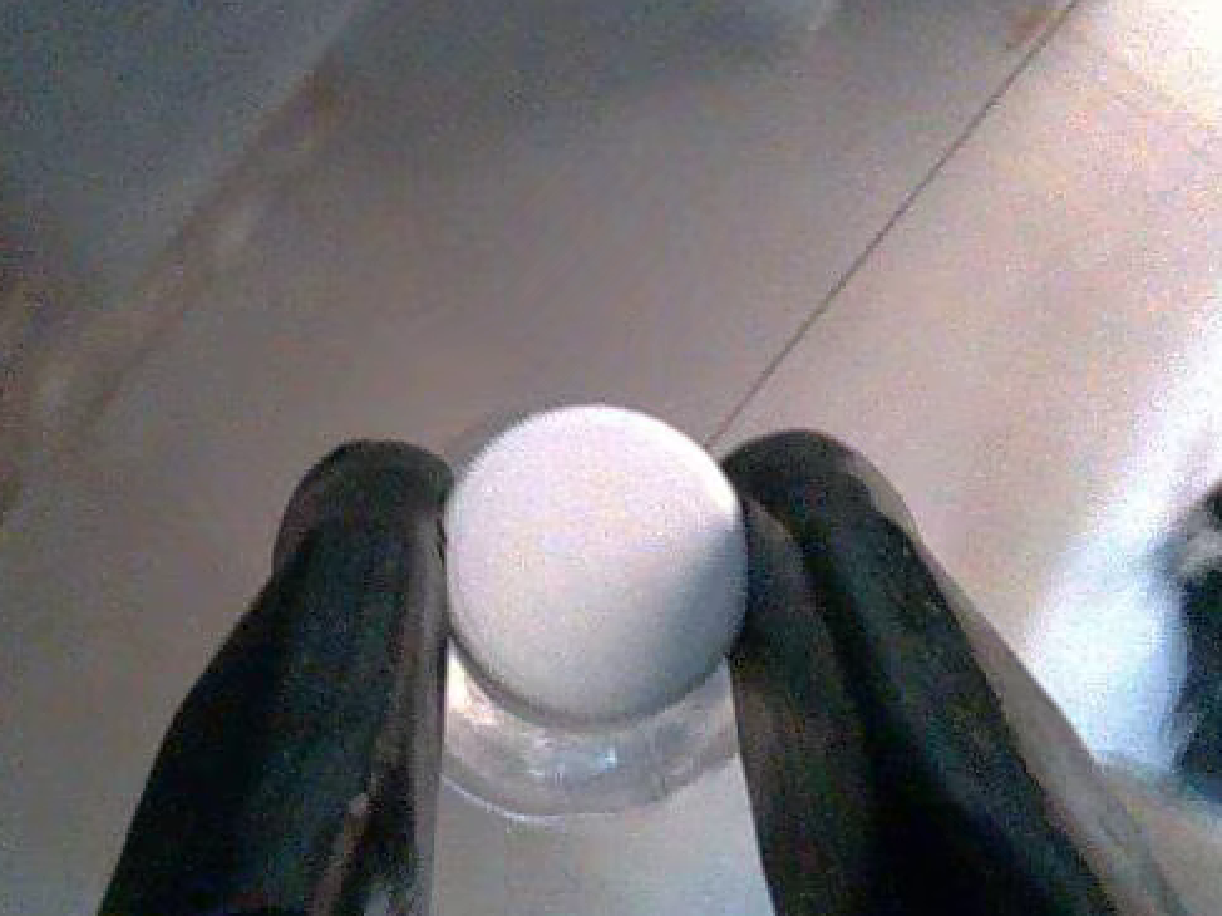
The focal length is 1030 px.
Question: Tell me how wide the white cap is. Reply in plain English.
Answer: About 1.0 inches across.

Question: How much distance separates the camera from the white cap? Reply in plain English.
Answer: 3.4 inches or so.

